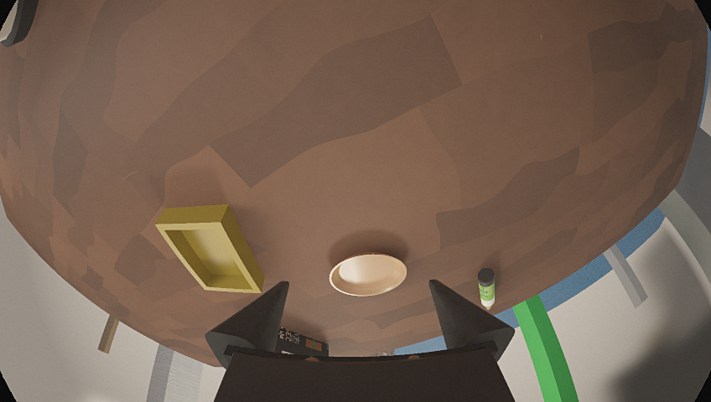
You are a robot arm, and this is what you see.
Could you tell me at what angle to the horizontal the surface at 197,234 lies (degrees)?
about 0 deg
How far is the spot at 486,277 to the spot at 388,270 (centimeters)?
about 11 centimetres
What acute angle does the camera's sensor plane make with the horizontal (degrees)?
about 40 deg
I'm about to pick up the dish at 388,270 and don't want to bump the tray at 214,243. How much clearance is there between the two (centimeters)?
about 6 centimetres
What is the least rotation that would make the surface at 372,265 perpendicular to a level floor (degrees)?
about 90 deg
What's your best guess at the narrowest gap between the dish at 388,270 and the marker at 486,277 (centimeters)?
about 9 centimetres
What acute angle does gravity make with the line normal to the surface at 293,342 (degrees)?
about 90 deg
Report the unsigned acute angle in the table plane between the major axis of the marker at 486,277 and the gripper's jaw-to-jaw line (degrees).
about 62 deg
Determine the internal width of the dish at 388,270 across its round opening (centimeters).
about 6 centimetres
